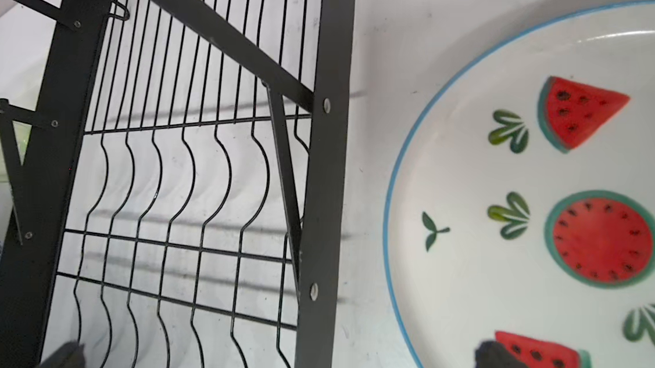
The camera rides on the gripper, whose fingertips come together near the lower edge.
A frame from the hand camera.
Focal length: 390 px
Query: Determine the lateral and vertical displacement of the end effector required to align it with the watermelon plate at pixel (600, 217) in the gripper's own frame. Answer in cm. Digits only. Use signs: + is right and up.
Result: (14.7, -2.3)
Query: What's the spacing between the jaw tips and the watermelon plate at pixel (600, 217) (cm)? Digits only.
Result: 16.9
